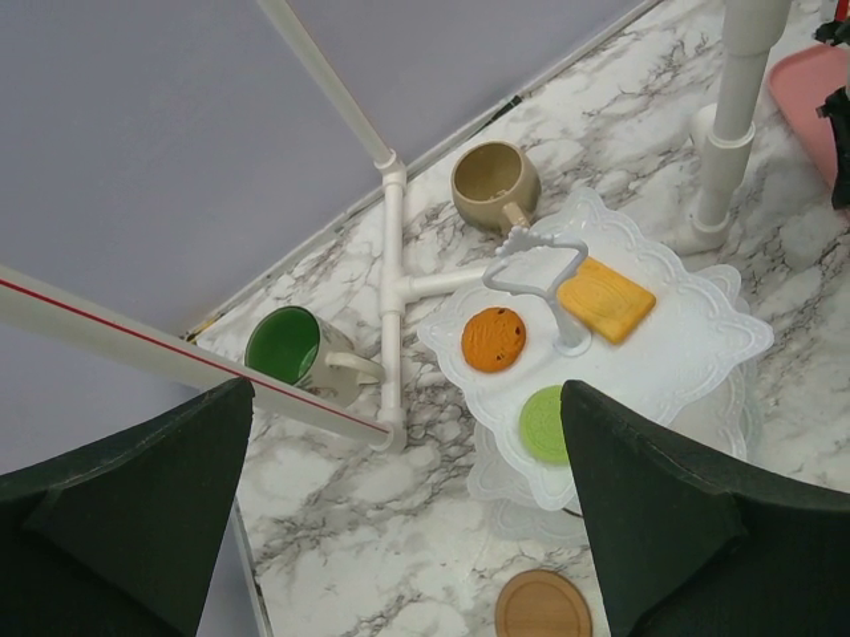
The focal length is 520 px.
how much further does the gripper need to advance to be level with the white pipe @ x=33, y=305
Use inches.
2.9 inches.

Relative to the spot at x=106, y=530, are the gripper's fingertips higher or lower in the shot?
Higher.

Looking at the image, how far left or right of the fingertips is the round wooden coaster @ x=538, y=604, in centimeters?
Right by 11.0 centimeters.

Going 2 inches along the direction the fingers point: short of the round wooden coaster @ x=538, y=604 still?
No.

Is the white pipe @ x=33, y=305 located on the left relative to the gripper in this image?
Yes.

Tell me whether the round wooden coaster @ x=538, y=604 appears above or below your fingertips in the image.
Below.

